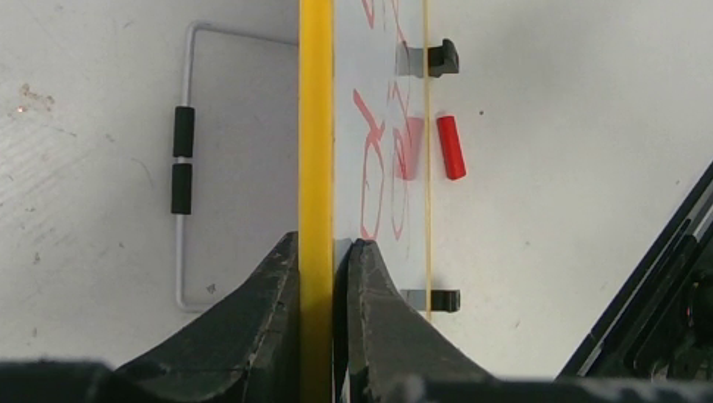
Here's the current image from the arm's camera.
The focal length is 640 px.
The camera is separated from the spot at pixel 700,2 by 597 mm.
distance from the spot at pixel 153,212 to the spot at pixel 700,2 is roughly 546 mm
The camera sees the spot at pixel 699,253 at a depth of 561 mm.
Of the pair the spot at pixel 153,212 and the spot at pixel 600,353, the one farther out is the spot at pixel 600,353.
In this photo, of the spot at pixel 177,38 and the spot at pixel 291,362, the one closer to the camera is the spot at pixel 291,362.
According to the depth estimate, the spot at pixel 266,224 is 355 mm from the camera.
